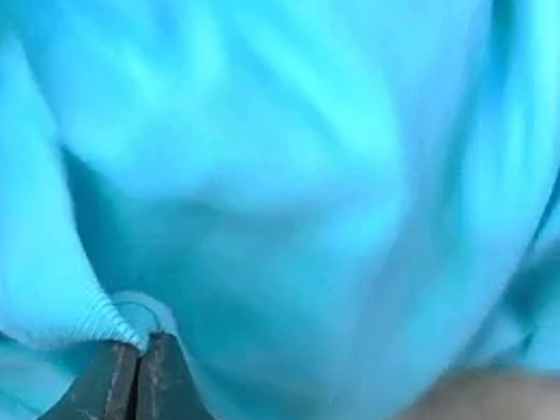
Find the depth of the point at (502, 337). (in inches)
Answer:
7.5 inches
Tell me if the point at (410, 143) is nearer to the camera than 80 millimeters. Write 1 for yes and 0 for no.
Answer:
0
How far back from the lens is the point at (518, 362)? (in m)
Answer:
0.197 meters
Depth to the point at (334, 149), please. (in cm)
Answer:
16.0 centimeters
